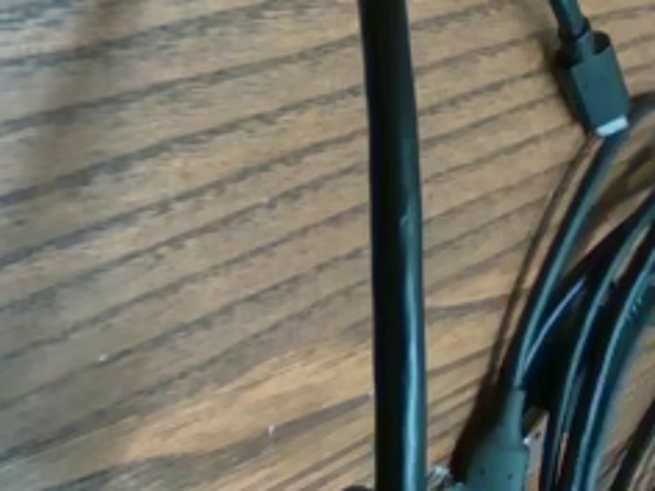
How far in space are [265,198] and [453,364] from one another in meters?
0.066

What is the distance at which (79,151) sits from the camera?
11.4 centimetres

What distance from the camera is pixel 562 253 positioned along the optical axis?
0.197m

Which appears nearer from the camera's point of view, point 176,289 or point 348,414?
point 176,289

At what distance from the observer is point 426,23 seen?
0.153m

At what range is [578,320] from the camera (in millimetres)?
199

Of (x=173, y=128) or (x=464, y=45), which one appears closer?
(x=173, y=128)

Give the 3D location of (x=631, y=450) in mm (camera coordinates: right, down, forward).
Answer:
(87, 58, 251)

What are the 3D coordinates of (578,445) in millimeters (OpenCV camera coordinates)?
(58, 46, 204)

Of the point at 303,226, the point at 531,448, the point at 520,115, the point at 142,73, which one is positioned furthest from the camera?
the point at 531,448

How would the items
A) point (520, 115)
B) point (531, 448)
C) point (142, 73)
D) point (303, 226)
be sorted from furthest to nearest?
point (531, 448) → point (520, 115) → point (303, 226) → point (142, 73)

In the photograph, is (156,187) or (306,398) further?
(306,398)

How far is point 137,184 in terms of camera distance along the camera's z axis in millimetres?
121

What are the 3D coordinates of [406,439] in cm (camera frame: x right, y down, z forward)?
(0.8, 1.9, 9.1)

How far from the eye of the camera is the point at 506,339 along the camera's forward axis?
0.643 feet

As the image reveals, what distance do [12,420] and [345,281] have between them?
5.9 centimetres

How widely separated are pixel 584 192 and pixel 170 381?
0.357ft

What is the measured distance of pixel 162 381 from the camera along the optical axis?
0.132 meters

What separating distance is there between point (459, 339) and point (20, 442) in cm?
9.2

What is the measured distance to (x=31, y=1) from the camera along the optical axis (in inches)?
4.14

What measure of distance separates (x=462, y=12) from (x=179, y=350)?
7.8cm

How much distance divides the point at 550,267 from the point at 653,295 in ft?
0.129

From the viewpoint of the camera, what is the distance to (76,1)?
10.9 cm
